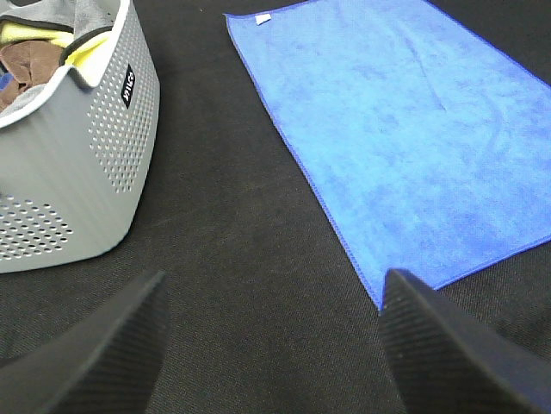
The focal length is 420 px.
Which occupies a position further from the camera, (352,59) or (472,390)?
(352,59)

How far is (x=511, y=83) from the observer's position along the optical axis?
1.825 ft

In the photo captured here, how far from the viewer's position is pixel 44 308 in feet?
1.378

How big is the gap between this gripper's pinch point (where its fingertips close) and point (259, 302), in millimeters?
286

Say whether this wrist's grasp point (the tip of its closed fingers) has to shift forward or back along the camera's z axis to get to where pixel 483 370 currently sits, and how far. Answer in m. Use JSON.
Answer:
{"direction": "back", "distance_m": 0.050}

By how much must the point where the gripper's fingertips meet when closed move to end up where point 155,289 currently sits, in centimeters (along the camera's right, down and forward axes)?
(-2.9, -0.7, -1.4)

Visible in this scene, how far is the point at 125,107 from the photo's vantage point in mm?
464

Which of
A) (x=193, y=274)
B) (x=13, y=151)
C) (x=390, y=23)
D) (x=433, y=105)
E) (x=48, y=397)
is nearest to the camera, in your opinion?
(x=48, y=397)

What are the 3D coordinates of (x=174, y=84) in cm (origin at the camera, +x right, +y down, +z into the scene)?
(-15.1, -15.6, 64.8)

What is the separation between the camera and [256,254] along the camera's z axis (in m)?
0.432

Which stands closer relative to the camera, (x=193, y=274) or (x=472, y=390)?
(x=472, y=390)

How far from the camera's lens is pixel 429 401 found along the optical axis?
0.091 metres

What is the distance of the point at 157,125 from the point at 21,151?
0.270 m

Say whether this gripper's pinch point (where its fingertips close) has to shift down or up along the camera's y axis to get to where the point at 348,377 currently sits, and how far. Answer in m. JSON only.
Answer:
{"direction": "down", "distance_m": 0.120}

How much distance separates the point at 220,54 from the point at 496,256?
0.498 meters

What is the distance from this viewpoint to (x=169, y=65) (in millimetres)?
686

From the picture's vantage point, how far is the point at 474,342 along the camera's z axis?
80mm

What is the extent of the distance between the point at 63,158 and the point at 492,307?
1.256 feet

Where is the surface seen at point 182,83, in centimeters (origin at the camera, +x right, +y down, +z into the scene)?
(-13.9, -15.9, 64.9)

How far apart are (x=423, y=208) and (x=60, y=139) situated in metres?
0.346

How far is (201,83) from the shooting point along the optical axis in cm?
64.3

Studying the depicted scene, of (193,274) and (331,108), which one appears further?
(331,108)

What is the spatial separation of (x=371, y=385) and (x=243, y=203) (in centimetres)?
22.7

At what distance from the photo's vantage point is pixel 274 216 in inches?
18.12

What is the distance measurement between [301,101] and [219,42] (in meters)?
0.220

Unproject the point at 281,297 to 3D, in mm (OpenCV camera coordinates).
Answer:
(7, 102, 397)

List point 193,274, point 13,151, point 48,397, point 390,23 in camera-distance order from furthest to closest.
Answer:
1. point 390,23
2. point 193,274
3. point 13,151
4. point 48,397
